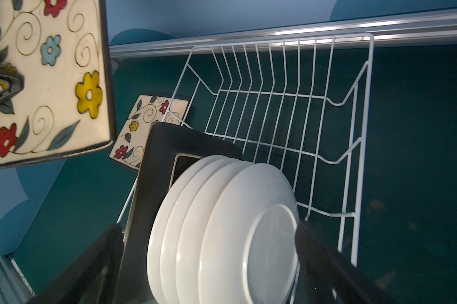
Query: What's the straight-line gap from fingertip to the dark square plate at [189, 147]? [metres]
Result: Approximately 0.171 m.
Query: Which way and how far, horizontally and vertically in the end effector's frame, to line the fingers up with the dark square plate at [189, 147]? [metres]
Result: Left by 0.021 m, down by 0.056 m.
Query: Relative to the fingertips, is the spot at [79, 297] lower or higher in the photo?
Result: Lower.
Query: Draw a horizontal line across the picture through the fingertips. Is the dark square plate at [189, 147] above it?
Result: Yes.
